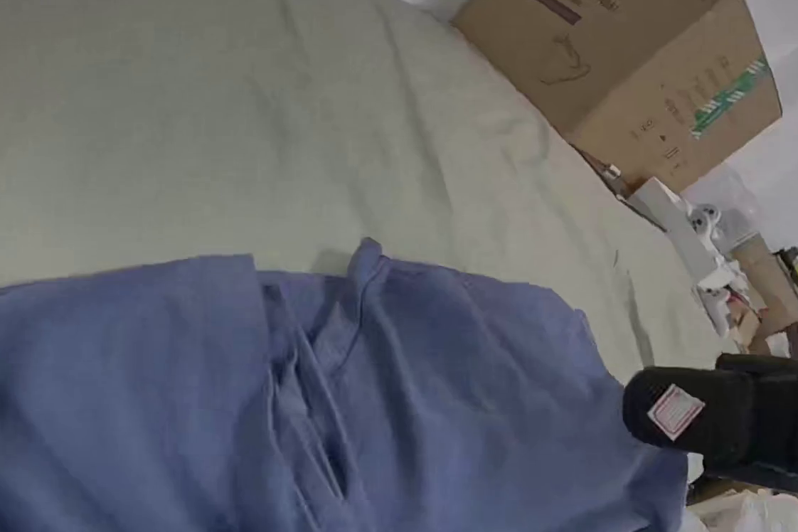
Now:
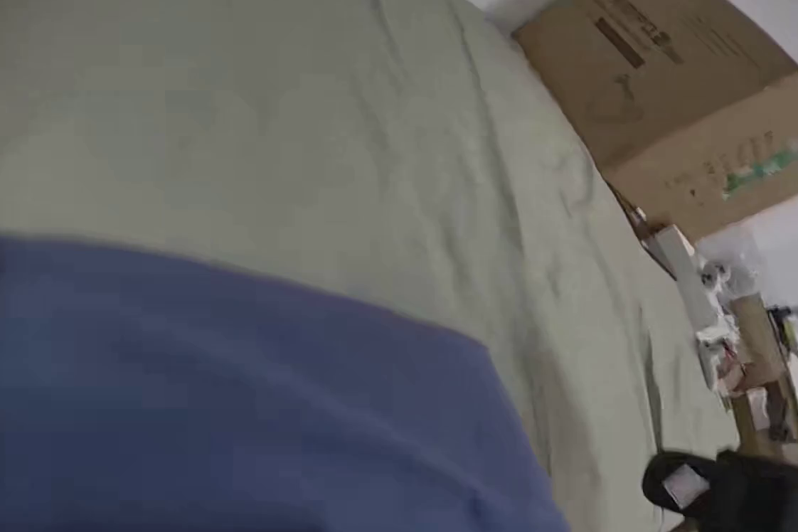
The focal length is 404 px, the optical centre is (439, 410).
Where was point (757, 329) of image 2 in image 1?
[766, 272]
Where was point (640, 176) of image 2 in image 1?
[603, 131]
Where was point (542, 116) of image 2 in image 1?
[484, 89]
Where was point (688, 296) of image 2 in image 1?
[682, 246]
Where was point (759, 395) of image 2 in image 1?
[779, 339]
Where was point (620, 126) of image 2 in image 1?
[571, 85]
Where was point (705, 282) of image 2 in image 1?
[696, 227]
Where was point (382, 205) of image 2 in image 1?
[277, 186]
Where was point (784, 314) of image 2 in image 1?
[792, 254]
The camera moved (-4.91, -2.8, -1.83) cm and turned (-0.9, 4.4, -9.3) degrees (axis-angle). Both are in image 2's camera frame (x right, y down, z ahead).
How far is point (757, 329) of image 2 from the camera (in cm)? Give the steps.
In image 1: (766, 272)
Lens distortion: too large to triangulate
Estimated depth ≈ 133.2 cm
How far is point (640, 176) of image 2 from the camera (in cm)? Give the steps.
In image 1: (603, 131)
Lens distortion: too large to triangulate
Estimated depth ≈ 67.6 cm
